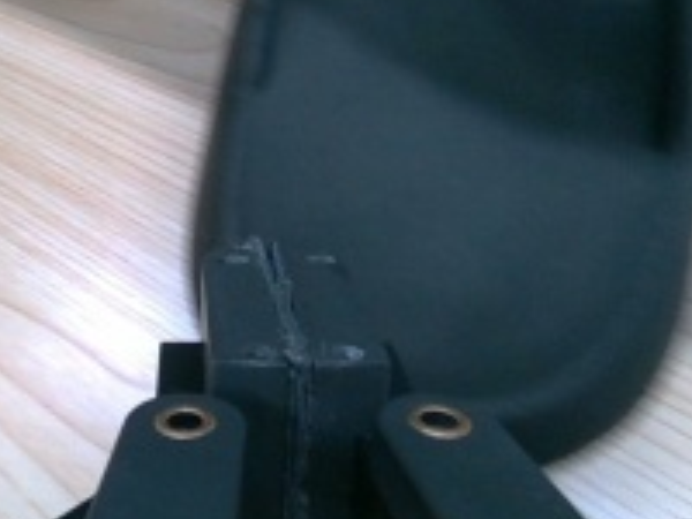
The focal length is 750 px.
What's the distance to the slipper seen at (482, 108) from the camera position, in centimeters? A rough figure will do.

Somewhere near 18 cm.

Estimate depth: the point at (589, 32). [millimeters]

192 mm or so.

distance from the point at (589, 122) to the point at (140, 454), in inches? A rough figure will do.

I'd say 6 in.

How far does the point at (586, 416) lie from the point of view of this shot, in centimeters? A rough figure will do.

Looks like 14 cm.

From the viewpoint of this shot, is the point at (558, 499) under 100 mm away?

Yes.

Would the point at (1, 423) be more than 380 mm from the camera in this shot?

No.

